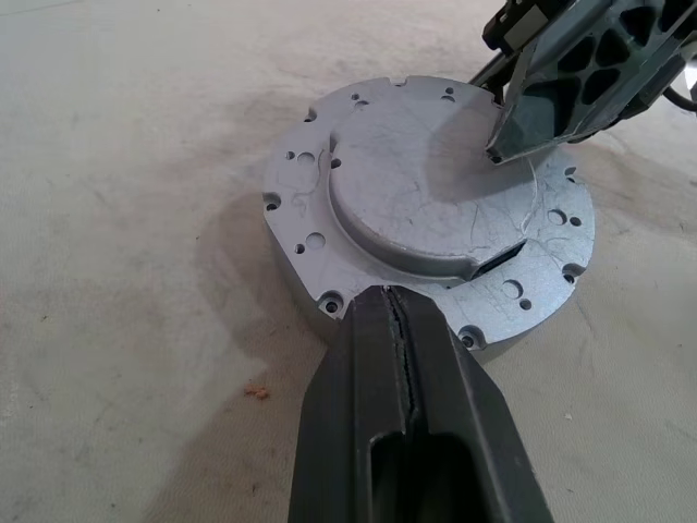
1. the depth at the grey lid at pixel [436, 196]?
~113 mm
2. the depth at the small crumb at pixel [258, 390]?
~111 mm
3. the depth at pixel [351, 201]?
~110 mm
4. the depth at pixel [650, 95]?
~130 mm
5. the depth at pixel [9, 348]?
~107 mm
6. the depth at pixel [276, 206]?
~120 mm
